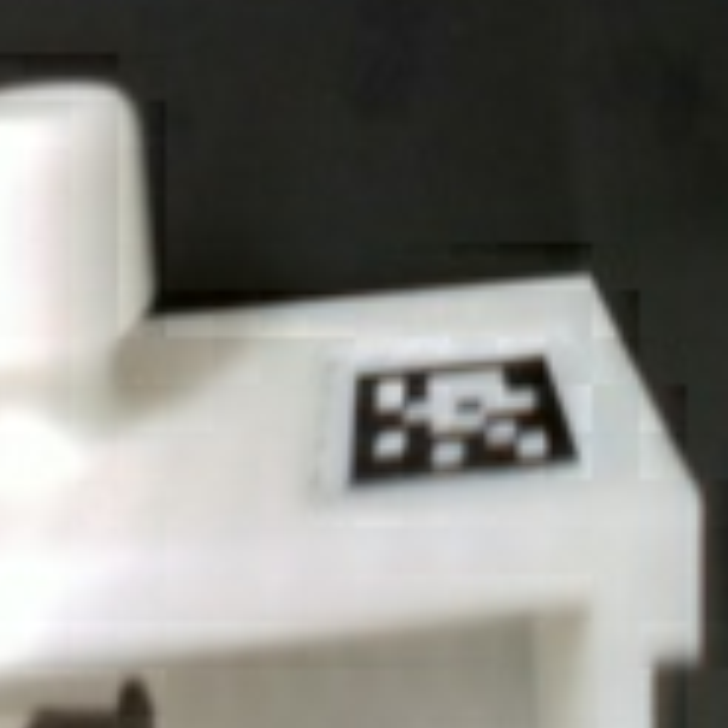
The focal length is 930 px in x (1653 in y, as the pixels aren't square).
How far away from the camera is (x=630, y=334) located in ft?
0.363

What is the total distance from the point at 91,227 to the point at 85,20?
28mm

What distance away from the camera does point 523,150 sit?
107 mm

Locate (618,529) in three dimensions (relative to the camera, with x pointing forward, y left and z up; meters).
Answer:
(0.070, -0.019, -0.007)

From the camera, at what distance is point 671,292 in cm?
11.0

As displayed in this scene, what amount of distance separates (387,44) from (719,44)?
0.038 metres

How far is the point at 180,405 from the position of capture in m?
0.094

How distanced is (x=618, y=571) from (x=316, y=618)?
2.3 centimetres

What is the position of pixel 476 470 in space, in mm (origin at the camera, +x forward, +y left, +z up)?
(76, -9, -5)

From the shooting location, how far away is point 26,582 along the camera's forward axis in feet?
0.245

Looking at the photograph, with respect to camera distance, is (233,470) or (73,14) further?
(73,14)

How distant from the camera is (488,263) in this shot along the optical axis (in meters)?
0.110

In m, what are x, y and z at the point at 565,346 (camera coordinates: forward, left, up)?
(0.094, -0.020, 0.001)

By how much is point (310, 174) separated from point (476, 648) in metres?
0.040

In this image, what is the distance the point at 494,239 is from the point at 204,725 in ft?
0.165

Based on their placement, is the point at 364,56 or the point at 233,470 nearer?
the point at 233,470

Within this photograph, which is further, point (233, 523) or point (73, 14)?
point (73, 14)

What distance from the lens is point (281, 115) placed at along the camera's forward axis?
108mm

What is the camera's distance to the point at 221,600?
0.073 metres

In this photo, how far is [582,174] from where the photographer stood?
107mm
